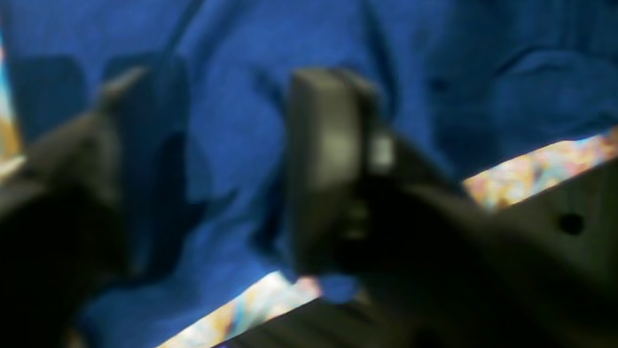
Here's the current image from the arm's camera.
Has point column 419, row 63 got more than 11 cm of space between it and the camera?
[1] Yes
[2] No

[1]

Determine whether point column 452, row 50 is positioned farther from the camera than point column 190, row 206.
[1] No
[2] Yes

[2]

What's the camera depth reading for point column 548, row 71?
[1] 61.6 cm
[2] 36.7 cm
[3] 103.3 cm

[2]

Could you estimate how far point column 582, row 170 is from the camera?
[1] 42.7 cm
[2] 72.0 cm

[1]

